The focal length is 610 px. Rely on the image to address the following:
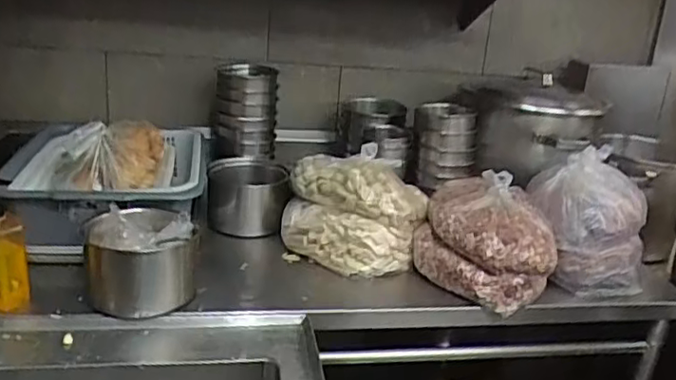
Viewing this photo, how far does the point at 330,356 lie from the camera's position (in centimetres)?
115.4

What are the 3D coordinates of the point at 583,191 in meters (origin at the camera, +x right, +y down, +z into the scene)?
(0.490, 0.003, 1.227)

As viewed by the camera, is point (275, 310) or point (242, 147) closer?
point (275, 310)

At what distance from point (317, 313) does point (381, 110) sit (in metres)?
0.63

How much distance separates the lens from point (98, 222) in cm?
109.4

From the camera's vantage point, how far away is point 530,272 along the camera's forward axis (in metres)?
1.12

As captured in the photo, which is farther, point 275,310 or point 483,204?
point 483,204

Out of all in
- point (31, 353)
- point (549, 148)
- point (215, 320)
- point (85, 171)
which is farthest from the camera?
point (549, 148)

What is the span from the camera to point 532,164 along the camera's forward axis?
4.541 feet

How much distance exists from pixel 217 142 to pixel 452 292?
0.67 m

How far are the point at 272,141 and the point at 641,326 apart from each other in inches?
36.36

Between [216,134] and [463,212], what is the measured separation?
652 millimetres

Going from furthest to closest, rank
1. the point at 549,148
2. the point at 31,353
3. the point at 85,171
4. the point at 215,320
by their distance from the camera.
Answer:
the point at 549,148 > the point at 85,171 > the point at 215,320 > the point at 31,353

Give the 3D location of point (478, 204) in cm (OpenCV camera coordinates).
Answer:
(27.9, 2.9, 121.8)

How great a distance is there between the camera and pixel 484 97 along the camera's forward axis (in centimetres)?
144.6

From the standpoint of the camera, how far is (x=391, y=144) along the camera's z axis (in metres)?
1.39

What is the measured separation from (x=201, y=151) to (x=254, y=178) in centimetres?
17.4

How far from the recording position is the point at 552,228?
3.966 ft

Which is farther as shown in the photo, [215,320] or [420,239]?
[420,239]

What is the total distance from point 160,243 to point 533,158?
0.84 m

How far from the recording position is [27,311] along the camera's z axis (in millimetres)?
1028

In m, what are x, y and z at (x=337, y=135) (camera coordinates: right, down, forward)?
(-0.001, -0.149, 1.678)

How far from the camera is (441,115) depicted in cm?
141.3
